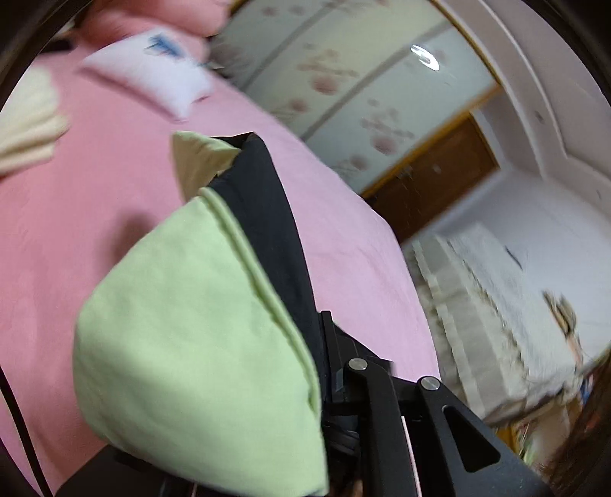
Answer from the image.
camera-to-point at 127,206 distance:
24 centimetres.
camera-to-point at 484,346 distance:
89 centimetres.
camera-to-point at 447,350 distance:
106 centimetres.
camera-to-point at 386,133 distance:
167 centimetres.
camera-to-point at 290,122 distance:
169 centimetres.
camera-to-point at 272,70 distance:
142 centimetres.
